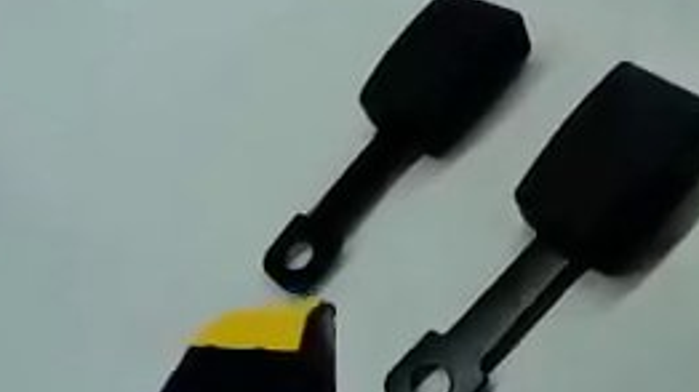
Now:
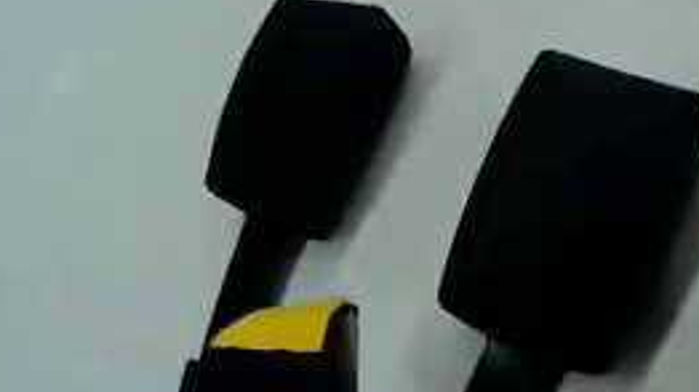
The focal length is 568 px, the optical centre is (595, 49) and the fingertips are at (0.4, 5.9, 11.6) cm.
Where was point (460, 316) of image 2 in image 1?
[523, 211]
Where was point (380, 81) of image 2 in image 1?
[504, 63]
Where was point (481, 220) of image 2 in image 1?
[557, 150]
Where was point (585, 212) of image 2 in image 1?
[625, 157]
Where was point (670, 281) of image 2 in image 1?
[670, 228]
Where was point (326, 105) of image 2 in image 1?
[466, 66]
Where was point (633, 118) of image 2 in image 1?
[669, 111]
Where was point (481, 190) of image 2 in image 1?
[562, 134]
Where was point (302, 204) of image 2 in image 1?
[426, 130]
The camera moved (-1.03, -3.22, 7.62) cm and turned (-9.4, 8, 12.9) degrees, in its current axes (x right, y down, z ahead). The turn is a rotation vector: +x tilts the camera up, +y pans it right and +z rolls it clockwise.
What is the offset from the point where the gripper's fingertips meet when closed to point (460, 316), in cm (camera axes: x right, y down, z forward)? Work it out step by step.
Same point in image 1: (523, 211)
Lens distortion: too large to triangulate
Depth by eye ≈ 12.9 cm
Right of the camera ≈ -3.4 cm
Down from the camera ≈ 6.7 cm
From the fingertips = (right, down, depth) − fingertips = (-3.4, 6.7, 12.9) − (0.4, 5.9, 11.6) = (-3.8, 0.8, 1.3) cm
Would closing now pinch that exact spot? maybe
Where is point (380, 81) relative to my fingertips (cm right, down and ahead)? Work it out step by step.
Same point in image 1: (504, 63)
Lens distortion: small
Corrected for the turn = (504, 63) rotated by (9.4, -8, -12.9) degrees = (415, -1)
Parallax in y = -1 − 81 = -82 px
Pixels from centre = -1 − 49 = -50 px
Depth = (focal length × move down − pixels from centre × move ahead) ÷ parallax = (568 × (-3.22) − (-50) × 7.62) ÷ (-82) = (-1828.96 − (-381)) ÷ (-82) = -1447.96 ÷ (-82) = 17.7 cm
Right of the camera ≈ -7.1 cm
Down from the camera ≈ 1.1 cm
From the fingertips = (right, down, depth) − fingertips = (-7.1, 1.1, 17.7) − (0.4, 5.9, 11.6) = (-7.5, -4.8, 6.1) cm
Would closing now pinch that exact spot? no
